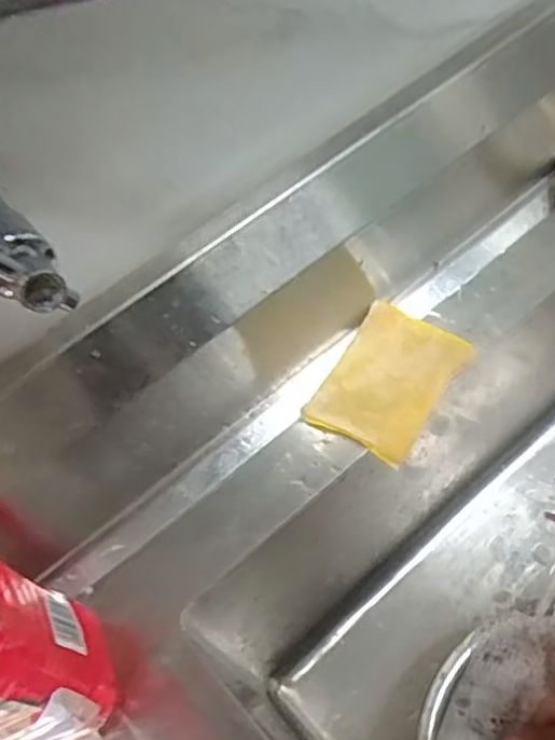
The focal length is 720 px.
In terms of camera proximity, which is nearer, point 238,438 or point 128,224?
point 128,224

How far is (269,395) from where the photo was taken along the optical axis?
52.1cm

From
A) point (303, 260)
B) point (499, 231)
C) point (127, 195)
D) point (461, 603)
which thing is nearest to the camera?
point (127, 195)

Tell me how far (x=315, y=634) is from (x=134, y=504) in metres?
0.27

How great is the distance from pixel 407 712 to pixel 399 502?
0.20 meters

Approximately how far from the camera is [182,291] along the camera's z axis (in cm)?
44.0

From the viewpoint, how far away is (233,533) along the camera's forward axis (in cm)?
49.2

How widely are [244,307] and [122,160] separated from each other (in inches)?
4.03

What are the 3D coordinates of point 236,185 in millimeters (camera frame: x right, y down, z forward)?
(-20, -105, 446)

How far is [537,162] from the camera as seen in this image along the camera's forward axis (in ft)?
1.98

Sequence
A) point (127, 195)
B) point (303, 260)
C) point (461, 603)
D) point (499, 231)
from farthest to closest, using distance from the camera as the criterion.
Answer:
point (461, 603)
point (499, 231)
point (303, 260)
point (127, 195)

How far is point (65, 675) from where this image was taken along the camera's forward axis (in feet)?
1.28

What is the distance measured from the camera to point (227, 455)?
20.05 inches

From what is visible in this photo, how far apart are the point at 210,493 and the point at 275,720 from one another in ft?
0.80

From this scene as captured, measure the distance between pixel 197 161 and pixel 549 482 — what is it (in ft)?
1.56

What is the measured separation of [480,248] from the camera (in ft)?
1.84

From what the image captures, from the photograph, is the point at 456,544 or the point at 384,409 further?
the point at 456,544

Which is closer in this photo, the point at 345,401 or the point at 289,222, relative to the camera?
the point at 289,222

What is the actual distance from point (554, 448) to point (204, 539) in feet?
1.34

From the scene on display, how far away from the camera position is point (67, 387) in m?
0.44

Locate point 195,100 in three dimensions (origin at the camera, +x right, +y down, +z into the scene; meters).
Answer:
(-0.040, -0.143, 0.426)

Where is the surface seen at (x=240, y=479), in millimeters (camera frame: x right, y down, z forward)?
(-23, 78, 509)

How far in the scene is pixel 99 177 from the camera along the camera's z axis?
410 millimetres
